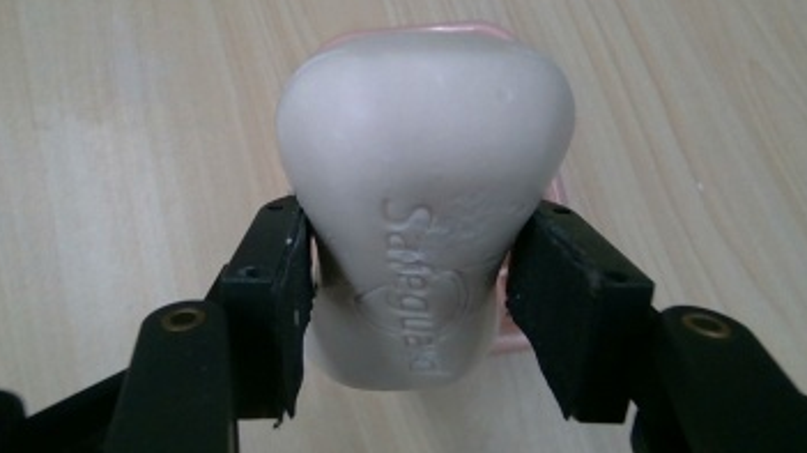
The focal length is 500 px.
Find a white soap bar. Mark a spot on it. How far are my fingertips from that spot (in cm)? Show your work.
Where the fingertips would meet: at (401, 224), depth: about 11.2 cm
White soap bar: at (426, 118), depth: about 6.8 cm
Ahead = object depth - fingertip depth = 6.8 - 11.2 = -4.4 cm
Right of the fingertips: about 0.0 cm
Down from the fingertips: about -1.7 cm
Distance = sqrt(ahead^2 + right^2 + down^2) = sqrt((-4.4)^2 + 0.0^2 + (-1.7)^2) = 4.7 cm
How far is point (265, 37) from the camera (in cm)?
22.1
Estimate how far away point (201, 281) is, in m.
0.193
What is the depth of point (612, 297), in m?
0.066
